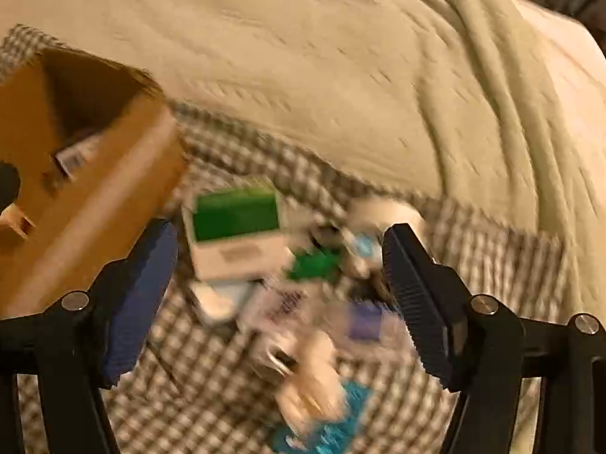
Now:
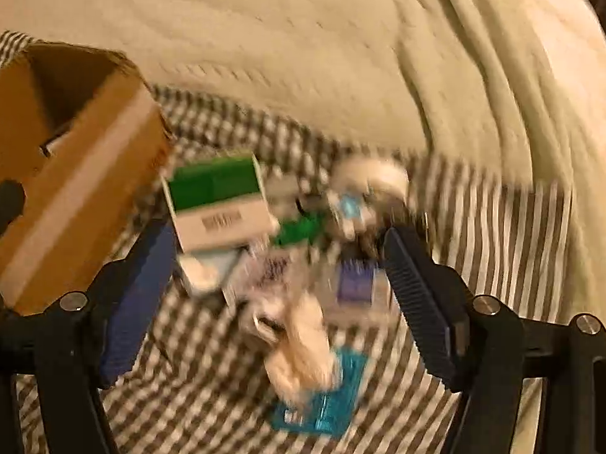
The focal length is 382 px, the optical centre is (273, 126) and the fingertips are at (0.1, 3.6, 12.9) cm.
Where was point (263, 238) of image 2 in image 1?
[277, 272]
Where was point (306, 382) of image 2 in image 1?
[314, 412]
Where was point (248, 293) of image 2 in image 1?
[261, 325]
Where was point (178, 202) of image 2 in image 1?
[199, 234]
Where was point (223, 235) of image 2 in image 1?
[239, 267]
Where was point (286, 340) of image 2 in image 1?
[298, 374]
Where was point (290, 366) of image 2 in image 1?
[300, 397]
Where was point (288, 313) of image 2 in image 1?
[301, 347]
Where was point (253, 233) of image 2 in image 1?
[269, 266]
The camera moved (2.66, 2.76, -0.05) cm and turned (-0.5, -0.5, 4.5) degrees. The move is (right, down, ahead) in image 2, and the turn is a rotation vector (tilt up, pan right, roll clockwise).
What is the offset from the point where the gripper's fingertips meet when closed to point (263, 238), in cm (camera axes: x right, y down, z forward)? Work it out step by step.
In image 1: (277, 272)
Lens distortion: too large to triangulate
Depth by eye ≈ 34.9 cm
Right of the camera ≈ -1.0 cm
Down from the camera ≈ 10.6 cm
Offset = (right, down, depth) - fingertips = (-1.0, 10.6, 34.9) - (0.1, 3.6, 12.9) = (-1.1, 7.0, 22.0) cm
Between the fingers? no
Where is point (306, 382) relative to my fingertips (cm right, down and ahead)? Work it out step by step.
In image 1: (314, 412)
Lens distortion: too large to triangulate
Depth by eye ≈ 26.0 cm
Right of the camera ≈ 2.7 cm
Down from the camera ≈ 21.0 cm
Offset = (right, down, depth) - fingertips = (2.7, 21.0, 26.0) - (0.1, 3.6, 12.9) = (2.6, 17.4, 13.1) cm
Between the fingers? no
